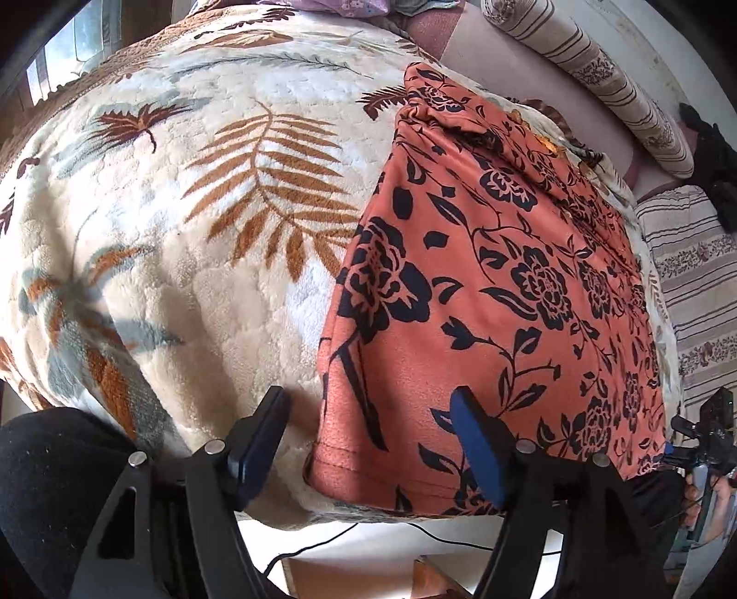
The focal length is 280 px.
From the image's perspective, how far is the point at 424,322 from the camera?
0.144m

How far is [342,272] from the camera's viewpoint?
0.133 metres

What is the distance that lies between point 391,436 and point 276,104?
0.860ft

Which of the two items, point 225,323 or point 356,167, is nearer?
point 225,323

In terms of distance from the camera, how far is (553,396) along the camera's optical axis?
157 millimetres

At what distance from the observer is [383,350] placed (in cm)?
13.2

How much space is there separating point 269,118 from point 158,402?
208 mm

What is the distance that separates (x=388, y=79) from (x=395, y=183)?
0.820ft

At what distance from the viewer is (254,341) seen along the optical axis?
0.386 feet

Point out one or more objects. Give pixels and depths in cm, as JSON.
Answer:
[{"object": "orange floral garment", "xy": [497, 285], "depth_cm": 17.1}, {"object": "leaf-patterned fleece blanket", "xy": [184, 221], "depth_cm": 12.0}]

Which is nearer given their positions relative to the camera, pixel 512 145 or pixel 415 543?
pixel 512 145

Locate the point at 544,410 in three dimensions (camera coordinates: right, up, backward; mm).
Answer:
(116, -62, -152)

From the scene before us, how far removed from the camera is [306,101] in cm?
20.0

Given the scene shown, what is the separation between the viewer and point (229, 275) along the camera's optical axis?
0.121m

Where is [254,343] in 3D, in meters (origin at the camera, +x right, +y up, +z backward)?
(-0.050, -0.012, -0.117)

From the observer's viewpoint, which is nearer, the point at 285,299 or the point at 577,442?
the point at 285,299

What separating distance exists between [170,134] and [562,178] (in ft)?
1.567

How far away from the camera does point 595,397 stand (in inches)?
6.84
